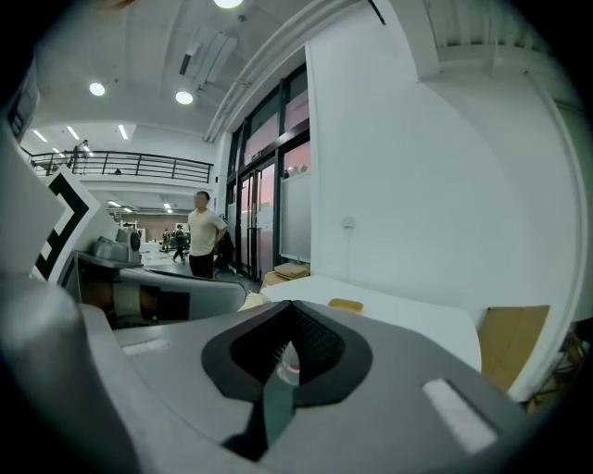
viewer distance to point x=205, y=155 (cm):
417
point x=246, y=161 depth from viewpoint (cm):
280
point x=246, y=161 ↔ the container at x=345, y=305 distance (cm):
321
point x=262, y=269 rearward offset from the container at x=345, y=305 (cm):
194
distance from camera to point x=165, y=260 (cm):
383
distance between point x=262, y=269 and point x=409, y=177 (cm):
254
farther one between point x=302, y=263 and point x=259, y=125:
point x=259, y=125
